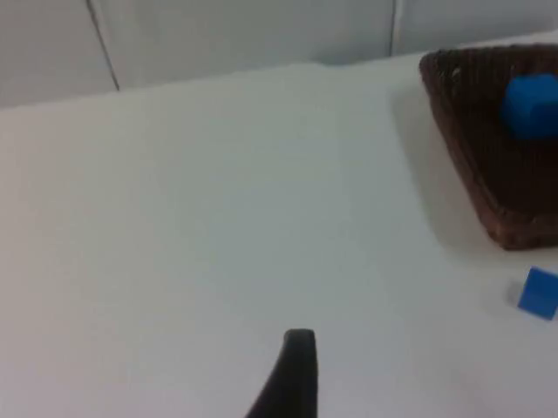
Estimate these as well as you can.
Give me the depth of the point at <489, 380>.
about 424 millimeters
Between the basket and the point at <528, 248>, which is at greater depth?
the basket
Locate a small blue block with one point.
<539, 291>
